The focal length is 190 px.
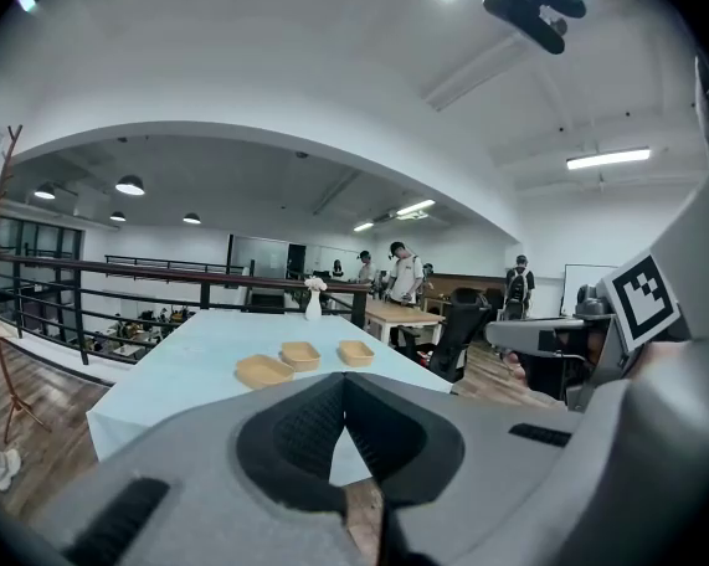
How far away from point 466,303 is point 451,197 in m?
1.456

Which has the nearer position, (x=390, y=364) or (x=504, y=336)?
(x=504, y=336)

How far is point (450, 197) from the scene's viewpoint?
2026 mm

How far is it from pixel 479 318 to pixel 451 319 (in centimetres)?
32.4

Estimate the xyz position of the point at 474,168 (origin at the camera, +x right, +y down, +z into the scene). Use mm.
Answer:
(1820, -1700, 2308)

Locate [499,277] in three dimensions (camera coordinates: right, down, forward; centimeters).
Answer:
(323.4, -11.8, 365.5)

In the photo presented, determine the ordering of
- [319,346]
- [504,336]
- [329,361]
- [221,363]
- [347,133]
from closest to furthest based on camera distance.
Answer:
[504,336] → [221,363] → [329,361] → [319,346] → [347,133]

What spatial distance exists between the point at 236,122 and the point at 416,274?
258.9cm

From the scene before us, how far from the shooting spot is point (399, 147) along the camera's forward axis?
1669mm

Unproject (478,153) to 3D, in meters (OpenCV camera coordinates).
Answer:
(2.017, -2.059, 2.374)

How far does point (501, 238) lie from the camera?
142.62 inches

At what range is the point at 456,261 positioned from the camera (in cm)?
471.8

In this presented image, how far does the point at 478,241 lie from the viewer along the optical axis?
163.33 inches

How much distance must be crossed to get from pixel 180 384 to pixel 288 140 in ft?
5.569

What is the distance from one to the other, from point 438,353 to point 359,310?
2.451ft

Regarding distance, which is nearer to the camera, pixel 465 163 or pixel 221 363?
pixel 221 363

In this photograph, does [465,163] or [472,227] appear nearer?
[465,163]

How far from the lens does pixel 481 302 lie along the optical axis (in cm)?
123.1

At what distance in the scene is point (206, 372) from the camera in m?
0.430

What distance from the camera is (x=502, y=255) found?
11.818 ft

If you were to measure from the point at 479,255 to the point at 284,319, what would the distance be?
15.379 feet

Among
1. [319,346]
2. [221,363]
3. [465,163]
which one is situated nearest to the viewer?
[221,363]

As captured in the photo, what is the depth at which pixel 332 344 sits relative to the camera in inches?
33.39
